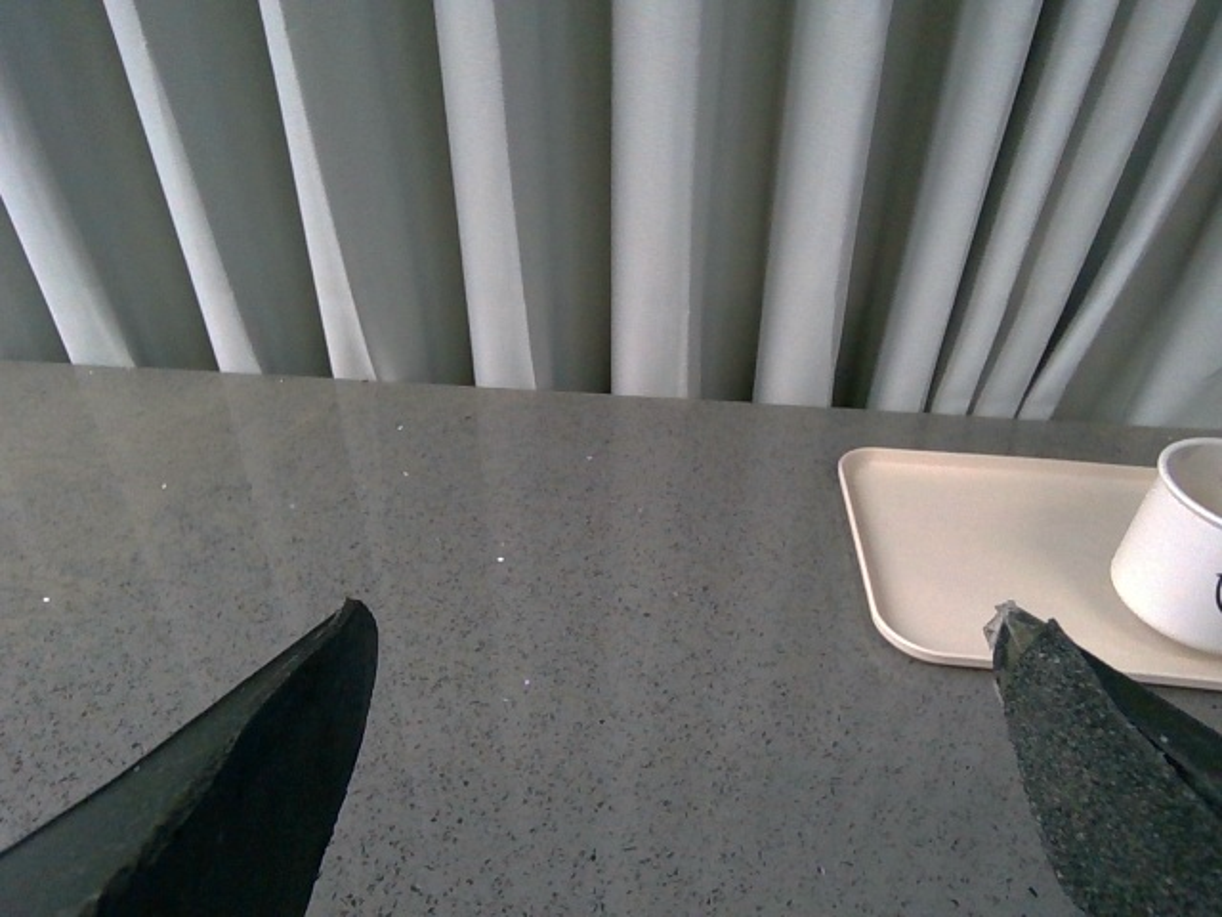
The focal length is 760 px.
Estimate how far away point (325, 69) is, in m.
0.555
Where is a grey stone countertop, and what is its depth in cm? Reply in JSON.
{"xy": [480, 480], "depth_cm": 57.1}
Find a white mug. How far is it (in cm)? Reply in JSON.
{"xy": [1182, 554], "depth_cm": 38.0}
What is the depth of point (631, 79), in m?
0.550
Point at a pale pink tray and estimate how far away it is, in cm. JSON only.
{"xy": [955, 554], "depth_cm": 49.8}
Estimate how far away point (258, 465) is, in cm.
58.9
